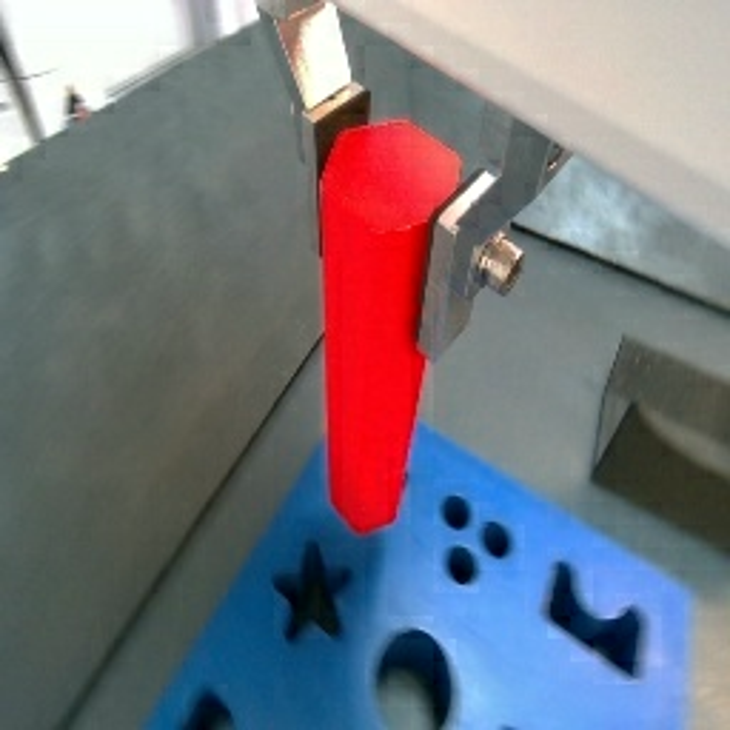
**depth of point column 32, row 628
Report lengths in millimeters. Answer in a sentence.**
Point column 32, row 628 is at a depth of 243 millimetres.

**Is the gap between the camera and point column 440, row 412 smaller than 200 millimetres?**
no

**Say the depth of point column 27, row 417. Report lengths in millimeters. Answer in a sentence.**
The estimated depth of point column 27, row 417 from the camera is 247 millimetres.

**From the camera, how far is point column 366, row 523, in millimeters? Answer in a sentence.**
From the look of it, point column 366, row 523 is 218 millimetres from the camera.

